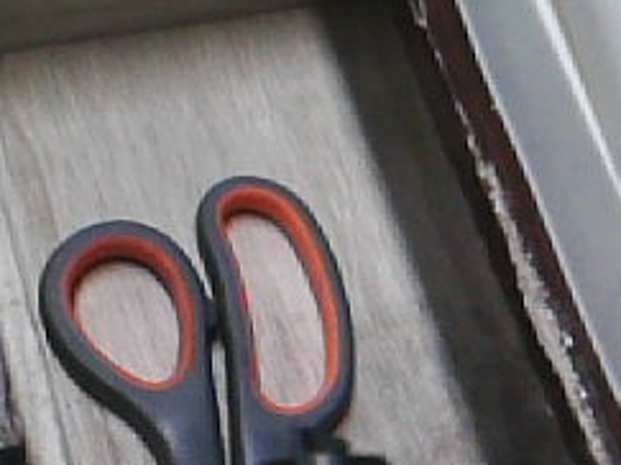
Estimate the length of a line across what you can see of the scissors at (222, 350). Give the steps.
True size ≈ 6.5 cm
Edges: (119, 414), (339, 279)
Apparent size = √((339 − 119)² + (414 − 279)²) = 258 px
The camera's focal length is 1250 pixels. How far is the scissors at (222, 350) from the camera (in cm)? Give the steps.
Distance from the camera = focal length × true size ÷ apparent size = 1250 × 6.5 ÷ 258 = 31.5 cm
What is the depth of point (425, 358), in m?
0.327
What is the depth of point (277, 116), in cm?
35.0
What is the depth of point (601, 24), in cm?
21.8
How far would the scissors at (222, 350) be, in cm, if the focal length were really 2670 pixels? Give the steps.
Distance from the camera = focal length × true size ÷ apparent size = 2670 × 6.5 ÷ 258 = 67.3 cm
